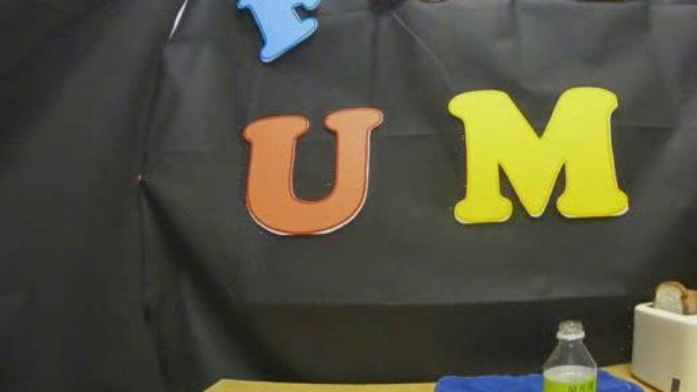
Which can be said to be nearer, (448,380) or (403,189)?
(448,380)

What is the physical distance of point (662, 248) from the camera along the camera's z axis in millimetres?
626

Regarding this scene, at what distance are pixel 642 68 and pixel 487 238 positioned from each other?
52.8 cm

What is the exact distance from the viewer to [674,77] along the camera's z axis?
26.60 inches

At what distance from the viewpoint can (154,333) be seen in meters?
0.877

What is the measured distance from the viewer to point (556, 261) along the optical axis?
686 millimetres

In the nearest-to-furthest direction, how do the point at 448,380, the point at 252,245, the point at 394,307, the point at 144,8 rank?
the point at 448,380 → the point at 394,307 → the point at 252,245 → the point at 144,8

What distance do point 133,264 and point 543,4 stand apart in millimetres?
1106

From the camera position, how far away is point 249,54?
1003 millimetres

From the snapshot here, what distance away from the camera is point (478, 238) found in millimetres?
738

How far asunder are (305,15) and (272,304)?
0.759m

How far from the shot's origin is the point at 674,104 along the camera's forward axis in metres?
0.667

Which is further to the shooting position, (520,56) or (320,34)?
(320,34)

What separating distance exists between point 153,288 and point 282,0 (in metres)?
0.843

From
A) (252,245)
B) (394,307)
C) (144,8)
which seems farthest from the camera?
(144,8)

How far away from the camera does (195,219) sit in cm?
91.2

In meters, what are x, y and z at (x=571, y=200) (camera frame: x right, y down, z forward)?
(0.397, 0.002, 0.700)

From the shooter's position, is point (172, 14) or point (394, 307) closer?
point (394, 307)

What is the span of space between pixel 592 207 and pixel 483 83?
34.8 centimetres

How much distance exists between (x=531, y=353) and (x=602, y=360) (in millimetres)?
144

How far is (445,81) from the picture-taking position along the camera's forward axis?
0.828m

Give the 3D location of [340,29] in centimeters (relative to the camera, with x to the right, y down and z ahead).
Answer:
(-3.8, -43.9, 93.8)

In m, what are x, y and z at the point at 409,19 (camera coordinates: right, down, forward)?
(0.113, -0.451, 0.888)
